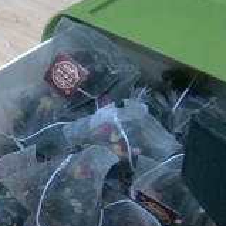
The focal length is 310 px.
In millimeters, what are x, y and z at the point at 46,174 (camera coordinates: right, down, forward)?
(-32, 30, 146)

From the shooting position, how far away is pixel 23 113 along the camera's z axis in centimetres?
18.3

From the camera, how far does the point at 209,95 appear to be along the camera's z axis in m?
0.180

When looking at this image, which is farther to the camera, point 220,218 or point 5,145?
point 5,145

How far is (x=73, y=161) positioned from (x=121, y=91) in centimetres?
6.0

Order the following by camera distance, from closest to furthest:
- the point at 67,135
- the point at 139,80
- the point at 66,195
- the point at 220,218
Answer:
the point at 220,218 < the point at 66,195 < the point at 67,135 < the point at 139,80

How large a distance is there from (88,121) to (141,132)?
28 millimetres

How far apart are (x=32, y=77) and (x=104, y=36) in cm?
5.2

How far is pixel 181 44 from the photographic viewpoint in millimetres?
189

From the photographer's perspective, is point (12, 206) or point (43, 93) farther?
point (43, 93)

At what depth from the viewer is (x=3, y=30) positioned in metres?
0.411

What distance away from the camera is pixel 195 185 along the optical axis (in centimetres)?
10.0

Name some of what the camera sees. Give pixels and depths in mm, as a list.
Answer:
- lid [215,29]: 212 mm

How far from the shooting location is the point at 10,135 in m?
0.181

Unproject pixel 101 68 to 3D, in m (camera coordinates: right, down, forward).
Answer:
(-0.007, -0.025, 0.180)

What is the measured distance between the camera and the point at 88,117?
169 mm

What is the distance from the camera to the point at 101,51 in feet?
0.577

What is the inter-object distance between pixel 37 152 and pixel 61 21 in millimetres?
74
